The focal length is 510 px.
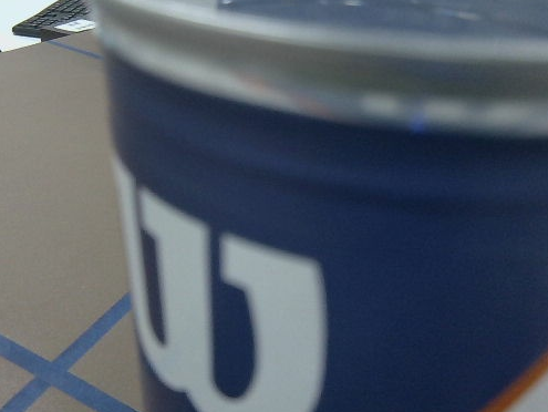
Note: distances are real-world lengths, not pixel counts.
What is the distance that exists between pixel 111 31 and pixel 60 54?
0.456 metres

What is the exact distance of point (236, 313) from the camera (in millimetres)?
154

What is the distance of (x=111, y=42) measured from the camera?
24.2 cm

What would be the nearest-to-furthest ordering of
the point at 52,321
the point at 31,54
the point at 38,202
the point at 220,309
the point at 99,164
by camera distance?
the point at 220,309 < the point at 52,321 < the point at 38,202 < the point at 99,164 < the point at 31,54

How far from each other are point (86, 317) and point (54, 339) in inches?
0.85

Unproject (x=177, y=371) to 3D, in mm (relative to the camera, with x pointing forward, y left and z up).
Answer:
(163, 30, -52)

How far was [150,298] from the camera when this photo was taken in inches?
7.09

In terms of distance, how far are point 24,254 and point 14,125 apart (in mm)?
194

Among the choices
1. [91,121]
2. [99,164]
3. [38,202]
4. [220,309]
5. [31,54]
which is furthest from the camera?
[31,54]

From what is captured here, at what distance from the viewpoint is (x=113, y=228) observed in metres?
0.357

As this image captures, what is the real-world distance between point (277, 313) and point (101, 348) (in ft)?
0.514

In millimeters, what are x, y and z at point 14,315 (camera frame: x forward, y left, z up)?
(279, 144, -61)

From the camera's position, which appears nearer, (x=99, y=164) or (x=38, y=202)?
(x=38, y=202)

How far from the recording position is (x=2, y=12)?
44.06 inches

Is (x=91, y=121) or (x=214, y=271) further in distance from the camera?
(x=91, y=121)

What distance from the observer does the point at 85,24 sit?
34.90 inches

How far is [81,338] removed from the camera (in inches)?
10.77

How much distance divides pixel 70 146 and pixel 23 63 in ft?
0.743

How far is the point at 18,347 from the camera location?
262 mm

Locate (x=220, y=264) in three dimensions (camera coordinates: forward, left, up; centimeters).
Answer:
(16.1, 1.7, -1.8)

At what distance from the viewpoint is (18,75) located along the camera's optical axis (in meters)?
0.562

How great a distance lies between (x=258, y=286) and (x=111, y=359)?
14.7 cm
